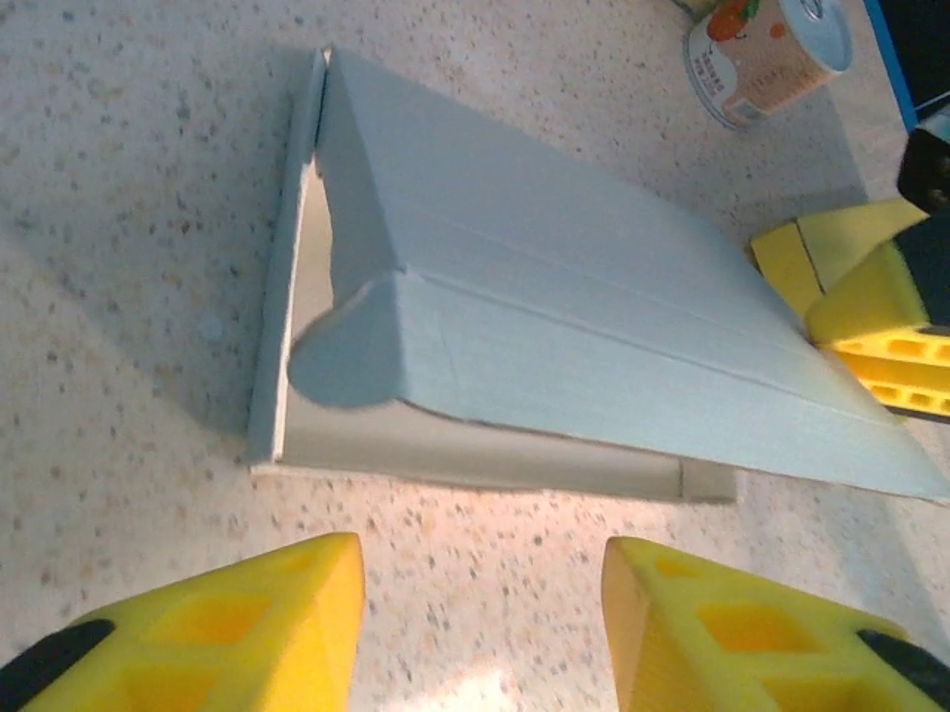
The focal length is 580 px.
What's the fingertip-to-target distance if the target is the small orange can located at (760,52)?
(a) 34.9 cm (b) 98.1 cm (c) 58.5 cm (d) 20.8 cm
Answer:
a
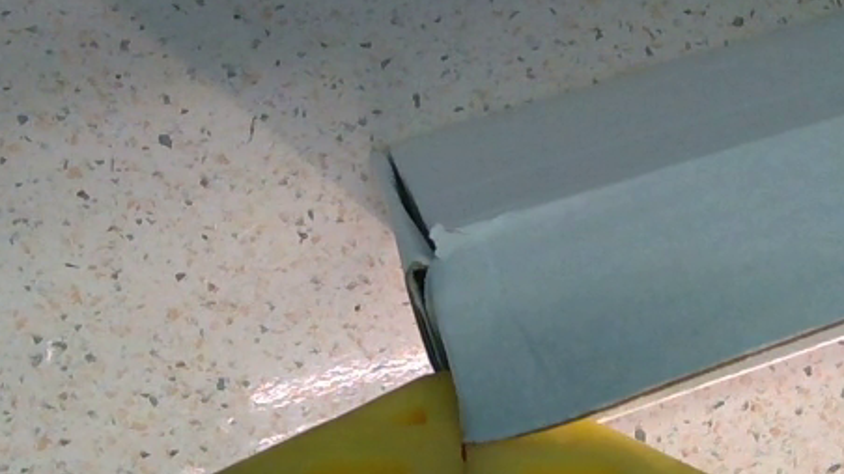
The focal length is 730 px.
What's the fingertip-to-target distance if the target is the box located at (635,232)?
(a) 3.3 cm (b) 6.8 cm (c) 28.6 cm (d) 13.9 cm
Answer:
a
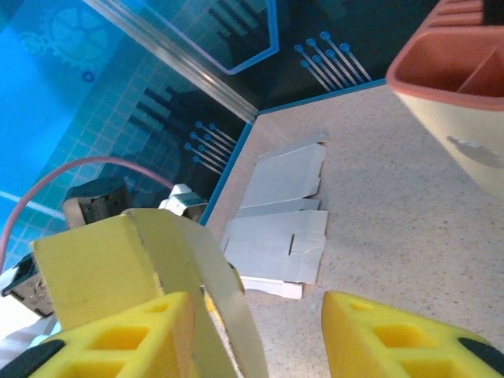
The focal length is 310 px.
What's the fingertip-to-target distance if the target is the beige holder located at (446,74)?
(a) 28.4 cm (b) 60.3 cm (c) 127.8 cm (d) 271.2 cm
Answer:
a
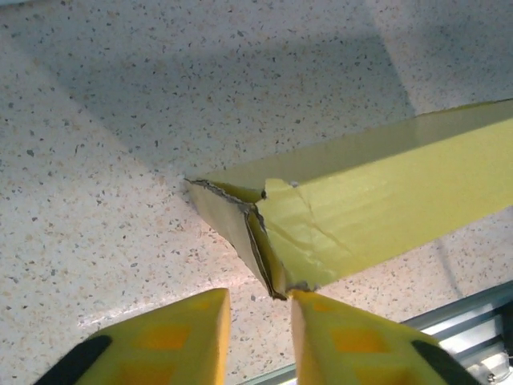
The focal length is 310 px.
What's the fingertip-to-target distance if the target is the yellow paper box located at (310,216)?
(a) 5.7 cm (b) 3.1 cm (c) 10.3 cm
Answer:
b
